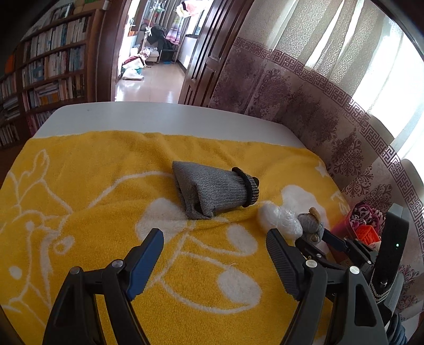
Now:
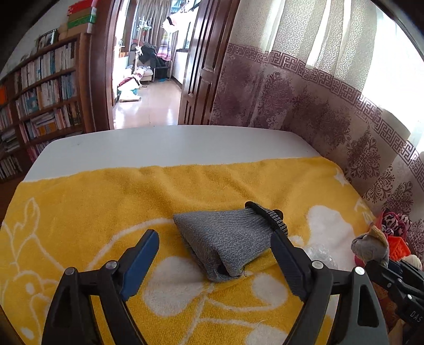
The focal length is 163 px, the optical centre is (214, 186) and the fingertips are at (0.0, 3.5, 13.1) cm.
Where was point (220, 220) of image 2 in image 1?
[206, 169]
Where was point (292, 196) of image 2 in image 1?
[271, 172]
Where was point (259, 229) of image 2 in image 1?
[236, 183]
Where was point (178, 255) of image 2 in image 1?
[169, 199]
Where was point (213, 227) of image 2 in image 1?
[199, 171]
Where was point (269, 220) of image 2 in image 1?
[246, 181]
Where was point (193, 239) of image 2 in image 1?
[181, 178]
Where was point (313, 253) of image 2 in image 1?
[280, 211]
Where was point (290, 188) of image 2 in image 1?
[269, 166]
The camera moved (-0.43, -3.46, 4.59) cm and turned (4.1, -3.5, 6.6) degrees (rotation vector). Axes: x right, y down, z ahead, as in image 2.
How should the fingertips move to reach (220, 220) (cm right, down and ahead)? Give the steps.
Same point in image 1: (206, 169)
Lens distortion: small
Without the rotation = (206, 169) rotated by (-4.1, 3.5, -6.6) degrees = (215, 181)
Disparity in y = 181 − 220 = -39 px
Pixels from centre = 181 − 186 = -5 px
Depth = (focal length × move down − pixels from centre × move ahead) ÷ disparity = (163 × (-3.46) − (-5) × 4.59) ÷ (-39) = (-563.98 − (-22.95)) ÷ (-39) = -541.03 ÷ (-39) = 13.9 cm
Right of the camera = (x − centre x) × depth ÷ focal length = (220 − 214) × 13.9 ÷ 163 = 0.5 cm
Down from the camera = (y − centre y) × depth ÷ focal length = (220 − 186) × 13.9 ÷ 163 = 2.9 cm
From the fingertips = (right, down, depth) − fingertips = (0.5, 2.9, 13.9) − (0.0, 3.5, 13.1) = (0.5, -0.6, 0.8) cm
Between the fingers? maybe
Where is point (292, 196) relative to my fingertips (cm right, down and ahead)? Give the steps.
Same point in image 1: (271, 172)
Lens distortion: too large to triangulate
Estimated depth ≈ 23.7 cm
Right of the camera ≈ 12.4 cm
Down from the camera ≈ 1.5 cm
From the fingertips = (right, down, depth) − fingertips = (12.4, 1.5, 23.7) − (0.0, 3.5, 13.1) = (12.4, -2.0, 10.6) cm
Between the fingers? no
